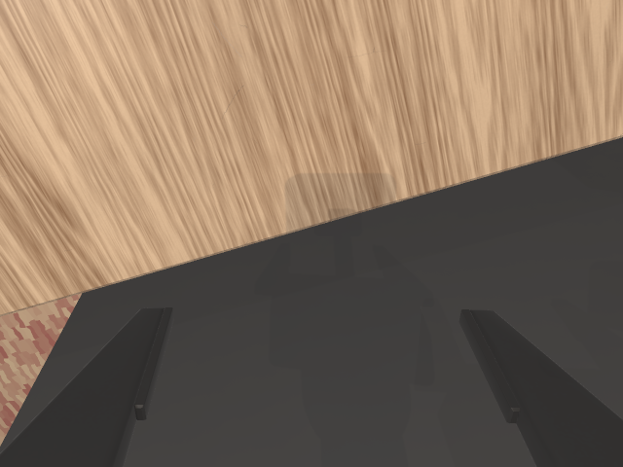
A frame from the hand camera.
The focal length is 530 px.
[request] Can you tell if the surface at column 435, row 125 is more than 400 mm away from the camera?
[A] No [B] Yes
[reply] A
[request] How long would a straight line from the surface at column 303, row 417 to the surface at column 455, row 128 be?
[A] 596 mm [B] 289 mm [C] 140 mm [D] 1228 mm
[reply] B
[request] What's the camera depth reading for the surface at column 303, row 417?
[A] 426 mm [B] 864 mm
[reply] A
[request] Let me check the distance from the surface at column 278, row 289 to the surface at column 421, row 205.
[A] 206 mm [B] 57 mm [C] 109 mm [D] 392 mm
[reply] A
